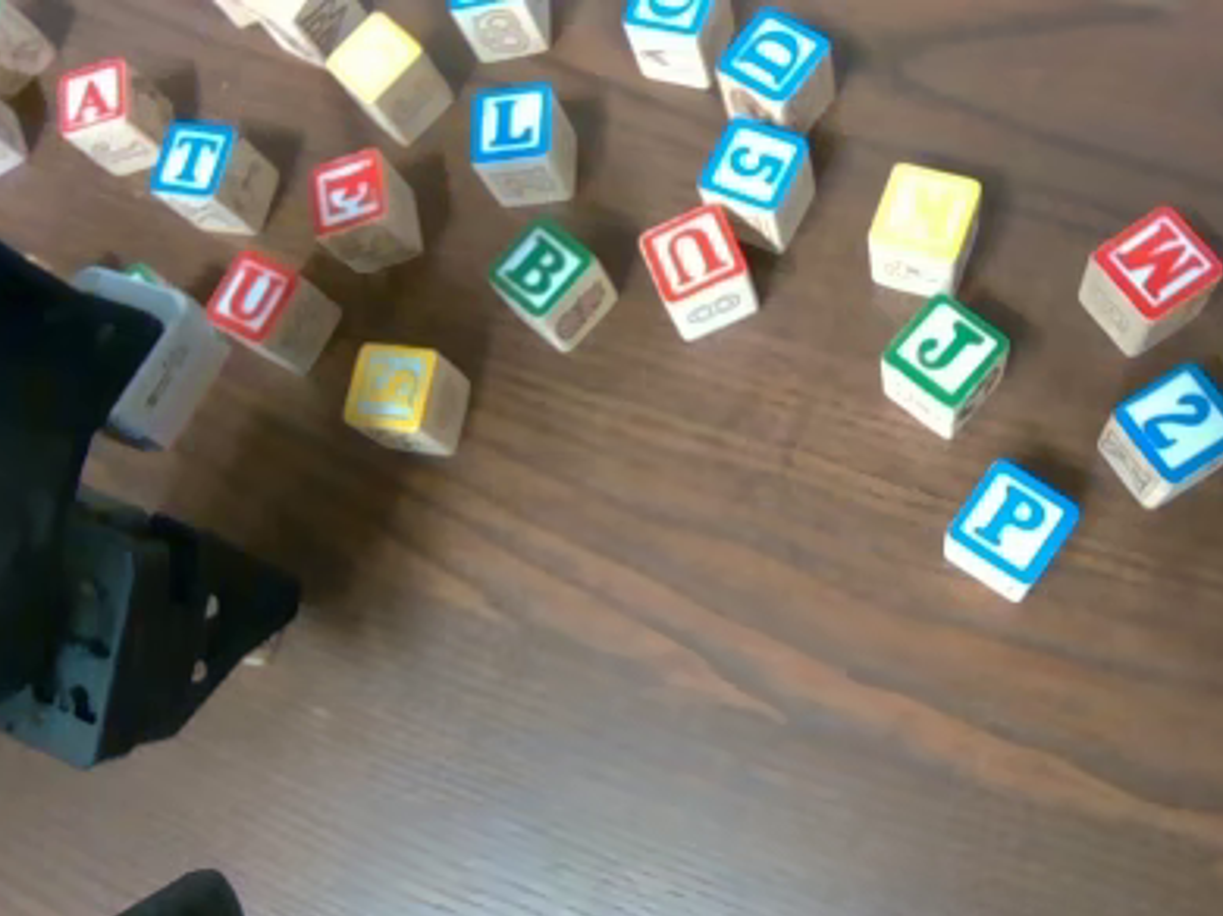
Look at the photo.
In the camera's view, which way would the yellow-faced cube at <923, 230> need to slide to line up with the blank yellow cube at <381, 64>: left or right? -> Left
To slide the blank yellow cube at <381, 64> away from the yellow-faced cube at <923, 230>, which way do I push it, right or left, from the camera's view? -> Left
